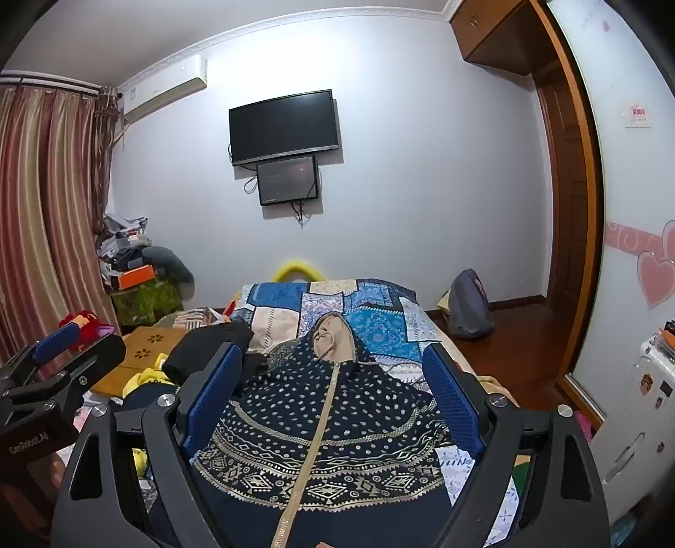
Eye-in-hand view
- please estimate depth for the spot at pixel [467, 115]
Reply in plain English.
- Depth: 1.40 m.
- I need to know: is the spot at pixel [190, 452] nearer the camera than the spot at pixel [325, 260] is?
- Yes
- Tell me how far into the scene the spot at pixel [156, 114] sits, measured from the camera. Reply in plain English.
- Maybe 1.50 m.
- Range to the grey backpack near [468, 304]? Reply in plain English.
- It's 1.53 m away.
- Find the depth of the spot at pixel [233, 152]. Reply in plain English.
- Around 1.53 m.
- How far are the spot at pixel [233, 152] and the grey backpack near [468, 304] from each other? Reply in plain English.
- It's about 1.88 m.
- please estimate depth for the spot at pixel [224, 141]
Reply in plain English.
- I'd say 1.56 m.
